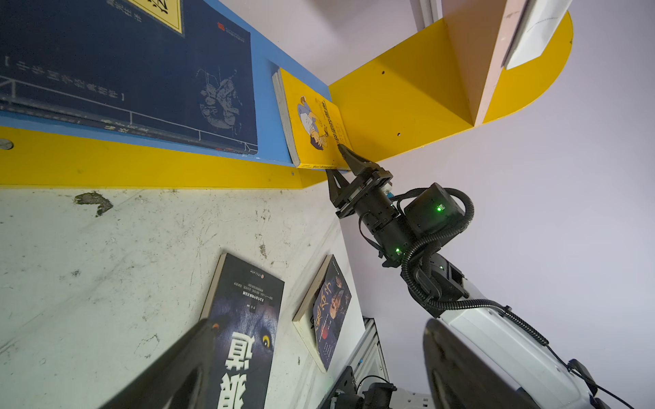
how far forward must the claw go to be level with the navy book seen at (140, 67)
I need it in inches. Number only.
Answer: 5
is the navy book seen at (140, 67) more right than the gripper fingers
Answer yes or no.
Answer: No
